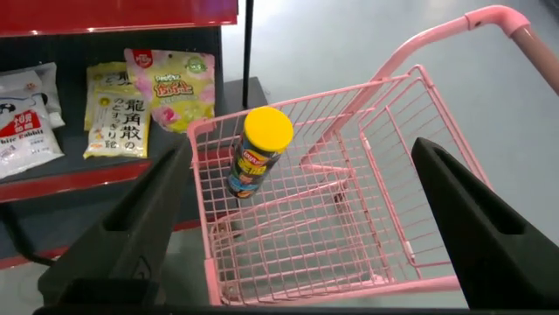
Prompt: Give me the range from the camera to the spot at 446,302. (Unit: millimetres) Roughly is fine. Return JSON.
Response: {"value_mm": 1123}

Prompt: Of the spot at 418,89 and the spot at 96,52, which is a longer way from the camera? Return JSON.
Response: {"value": "spot at 418,89"}

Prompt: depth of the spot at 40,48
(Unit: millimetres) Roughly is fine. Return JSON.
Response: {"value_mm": 658}

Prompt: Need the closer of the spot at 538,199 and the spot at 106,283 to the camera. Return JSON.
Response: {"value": "spot at 106,283"}

